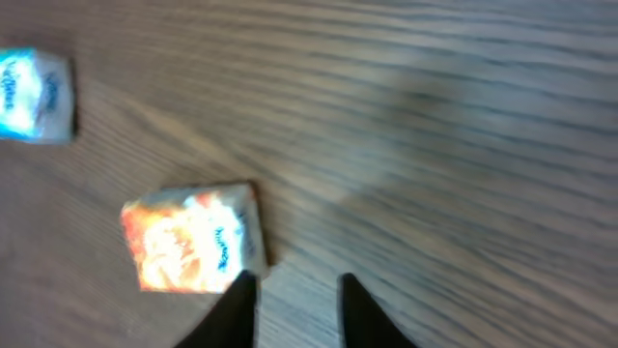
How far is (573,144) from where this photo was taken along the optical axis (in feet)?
0.39

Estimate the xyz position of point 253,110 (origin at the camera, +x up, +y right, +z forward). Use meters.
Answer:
(0.032, -0.027, 0.162)

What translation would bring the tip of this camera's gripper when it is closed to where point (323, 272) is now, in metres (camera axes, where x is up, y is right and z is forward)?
(-0.017, 0.009, 0.067)

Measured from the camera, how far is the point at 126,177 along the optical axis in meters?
0.20

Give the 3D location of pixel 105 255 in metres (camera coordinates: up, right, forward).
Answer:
(-0.058, -0.140, 0.217)

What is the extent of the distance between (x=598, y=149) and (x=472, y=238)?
0.183 feet

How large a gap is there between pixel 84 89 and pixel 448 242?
0.23 metres

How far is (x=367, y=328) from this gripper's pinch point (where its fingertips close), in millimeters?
36

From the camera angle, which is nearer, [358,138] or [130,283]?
[358,138]

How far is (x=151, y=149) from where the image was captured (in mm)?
190

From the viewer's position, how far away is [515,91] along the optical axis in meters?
0.12

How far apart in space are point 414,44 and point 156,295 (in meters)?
0.21

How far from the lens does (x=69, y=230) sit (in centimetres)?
22.8

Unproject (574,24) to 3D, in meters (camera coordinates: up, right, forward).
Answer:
(0.054, 0.097, 0.113)

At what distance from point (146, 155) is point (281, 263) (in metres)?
0.11

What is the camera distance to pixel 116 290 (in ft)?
0.72

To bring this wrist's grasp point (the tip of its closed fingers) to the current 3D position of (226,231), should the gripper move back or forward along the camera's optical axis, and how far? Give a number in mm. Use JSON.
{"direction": "forward", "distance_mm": 52}

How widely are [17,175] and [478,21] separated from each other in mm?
319

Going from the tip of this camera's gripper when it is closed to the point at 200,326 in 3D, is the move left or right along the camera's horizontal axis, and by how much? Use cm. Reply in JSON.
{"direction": "left", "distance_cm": 2.1}

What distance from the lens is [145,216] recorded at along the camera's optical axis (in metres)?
0.16

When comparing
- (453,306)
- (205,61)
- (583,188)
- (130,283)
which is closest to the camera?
(583,188)

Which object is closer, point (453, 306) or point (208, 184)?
point (453, 306)

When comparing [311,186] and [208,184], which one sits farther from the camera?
[208,184]

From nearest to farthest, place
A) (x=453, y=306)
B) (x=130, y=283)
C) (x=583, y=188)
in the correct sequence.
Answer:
(x=583, y=188) → (x=453, y=306) → (x=130, y=283)

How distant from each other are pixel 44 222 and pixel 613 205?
0.34 m

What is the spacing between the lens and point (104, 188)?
208mm

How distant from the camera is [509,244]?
13.0cm
